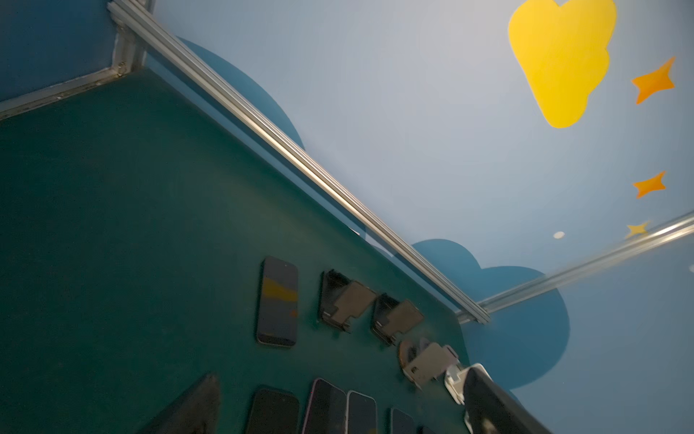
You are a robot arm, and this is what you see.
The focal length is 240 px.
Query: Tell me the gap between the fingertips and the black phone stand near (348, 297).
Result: 35.5 cm
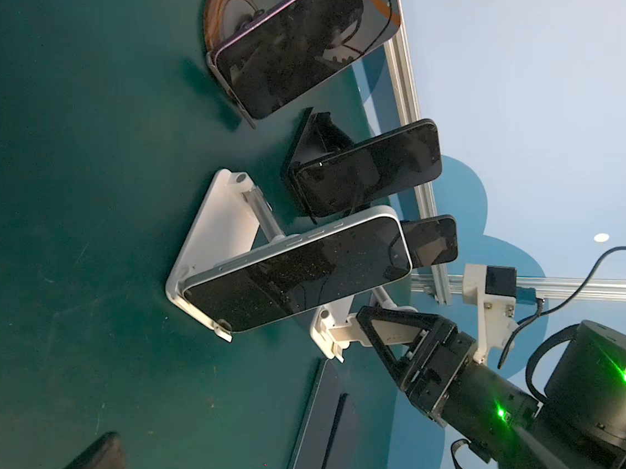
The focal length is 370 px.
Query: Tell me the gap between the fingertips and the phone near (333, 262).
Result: 14.5 cm
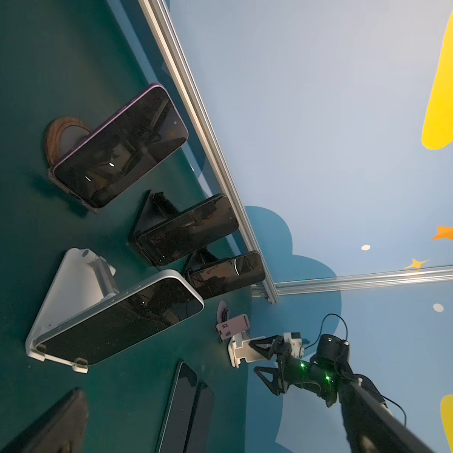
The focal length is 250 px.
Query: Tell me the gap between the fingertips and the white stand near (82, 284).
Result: 23.7 cm
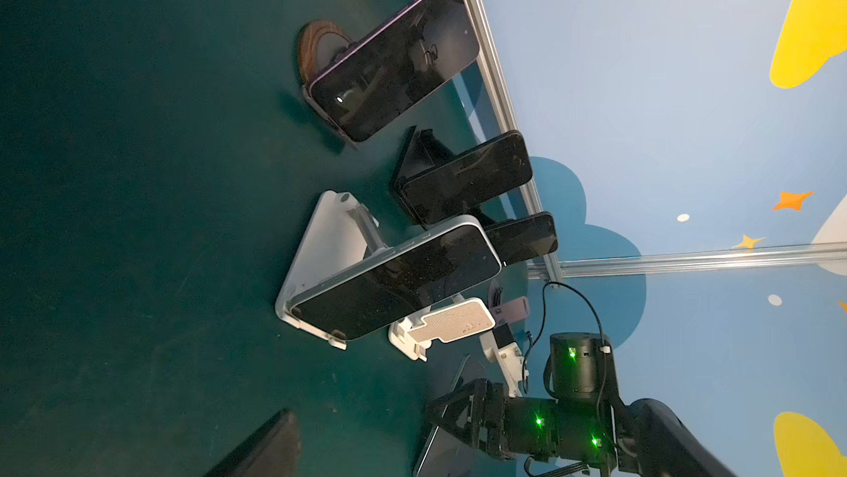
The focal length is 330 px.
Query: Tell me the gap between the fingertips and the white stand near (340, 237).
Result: 22.5 cm
